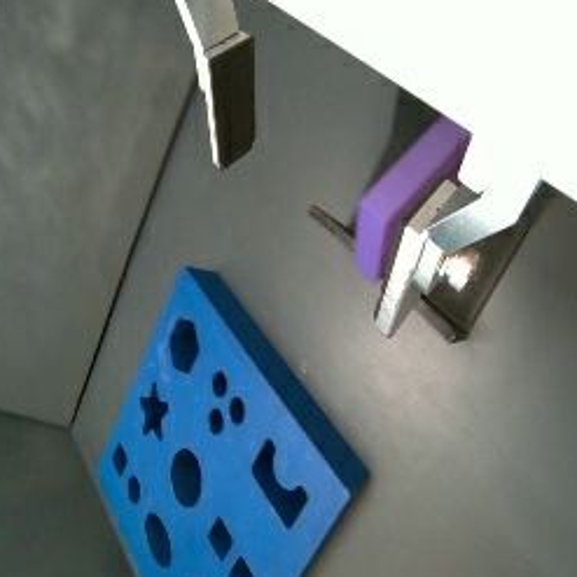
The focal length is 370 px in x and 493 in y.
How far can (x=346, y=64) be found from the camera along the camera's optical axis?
1.140 ft

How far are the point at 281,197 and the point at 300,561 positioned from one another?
0.821 ft

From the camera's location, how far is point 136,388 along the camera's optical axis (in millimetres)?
398

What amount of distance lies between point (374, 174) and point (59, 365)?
46.9 centimetres

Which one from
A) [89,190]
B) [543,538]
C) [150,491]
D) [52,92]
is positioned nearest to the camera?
[543,538]

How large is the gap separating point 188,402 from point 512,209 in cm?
32.7

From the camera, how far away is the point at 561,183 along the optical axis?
61 mm

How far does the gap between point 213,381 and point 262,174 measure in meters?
0.169

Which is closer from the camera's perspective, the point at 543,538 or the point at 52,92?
the point at 543,538

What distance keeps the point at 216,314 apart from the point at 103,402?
0.271m

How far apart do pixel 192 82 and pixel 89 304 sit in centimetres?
26.2

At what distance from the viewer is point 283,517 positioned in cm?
30.3

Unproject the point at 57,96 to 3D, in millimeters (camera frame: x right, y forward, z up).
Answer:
(-268, 416, 167)

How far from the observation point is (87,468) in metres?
0.516

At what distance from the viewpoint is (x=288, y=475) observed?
0.976 ft

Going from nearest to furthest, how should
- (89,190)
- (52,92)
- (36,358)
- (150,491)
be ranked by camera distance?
(150,491), (52,92), (89,190), (36,358)

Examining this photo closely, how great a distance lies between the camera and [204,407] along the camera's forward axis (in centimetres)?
34.7

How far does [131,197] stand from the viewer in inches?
18.32

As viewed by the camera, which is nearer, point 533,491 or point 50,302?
point 533,491

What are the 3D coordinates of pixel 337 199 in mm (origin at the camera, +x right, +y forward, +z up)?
(46, 345, 62)

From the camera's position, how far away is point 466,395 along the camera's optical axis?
0.921 ft

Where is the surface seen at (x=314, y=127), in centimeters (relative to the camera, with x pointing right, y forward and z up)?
(2.5, 36.2, 11.9)

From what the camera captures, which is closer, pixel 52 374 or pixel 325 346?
pixel 325 346
